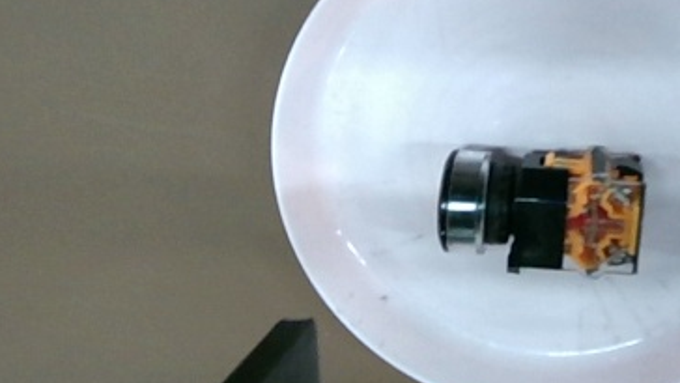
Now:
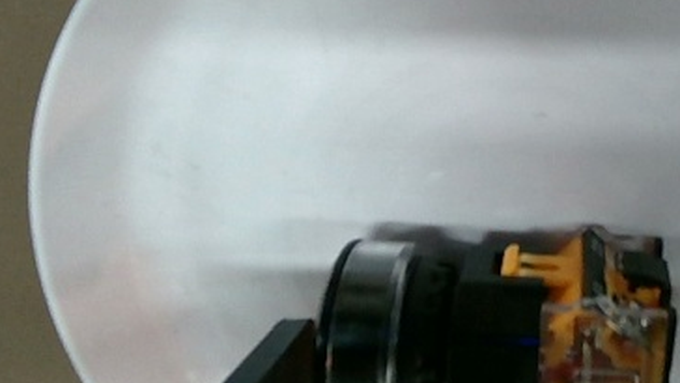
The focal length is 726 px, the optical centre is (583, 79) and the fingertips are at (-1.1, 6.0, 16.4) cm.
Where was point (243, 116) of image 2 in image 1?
[389, 78]
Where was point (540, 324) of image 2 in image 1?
[567, 190]
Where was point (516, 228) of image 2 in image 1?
[549, 148]
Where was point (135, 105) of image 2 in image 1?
[325, 71]
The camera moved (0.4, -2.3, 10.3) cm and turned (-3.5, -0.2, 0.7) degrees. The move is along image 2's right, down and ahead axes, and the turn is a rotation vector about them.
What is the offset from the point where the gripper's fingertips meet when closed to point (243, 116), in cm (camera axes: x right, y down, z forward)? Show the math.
Same point in image 1: (389, 78)
Lens distortion: small
Without the rotation = (389, 78) rotated by (3.5, 0.2, -0.7) degrees = (391, 36)
Parallax in x = 391 - 243 = 148 px
Pixels from centre = 391 - 583 = -192 px
Depth = (focal length × move right - pixels from centre × move ahead) / parallax = (726 × 0.4 - (-192) × 10.3) / 148 = (290.4 - (-1977.6)) / 148 = 2268 / 148 = 15.3 cm
Right of the camera = (x - centre x) × depth / focal length = (243 - 583) × 15.3 / 726 = -7.2 cm
Down from the camera = (y - centre y) × depth / focal length = (116 - 79) × 15.3 / 726 = 0.8 cm
From the fingertips = (right, down, depth) - fingertips = (-7.2, 0.8, 15.3) - (-1.1, 6.0, 16.4) = (-6.1, -5.2, -1.1) cm
Between the fingers? no
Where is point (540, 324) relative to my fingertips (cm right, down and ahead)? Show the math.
Same point in image 1: (567, 190)
Lens distortion: small
Without the rotation = (567, 190) rotated by (3.5, 0.2, -0.7) degrees = (571, 145)
Parallax in y = 145 - 324 = -179 px
Pixels from centre = 145 - 79 = 66 px
Depth = (focal length × move down - pixels from centre × move ahead) / parallax = (726 × (-2.3) - 66 × 10.3) / (-179) = (-1669.8 - 679.8) / (-179) = -2349.6 / (-179) = 13.1 cm
Right of the camera = (x - centre x) × depth / focal length = (540 - 583) × 13.1 / 726 = -0.8 cm
Down from the camera = (y - centre y) × depth / focal length = (324 - 79) × 13.1 / 726 = 4.4 cm
From the fingertips = (right, down, depth) - fingertips = (-0.8, 4.4, 13.1) - (-1.1, 6.0, 16.4) = (0.3, -1.6, -3.3) cm
Between the fingers? no
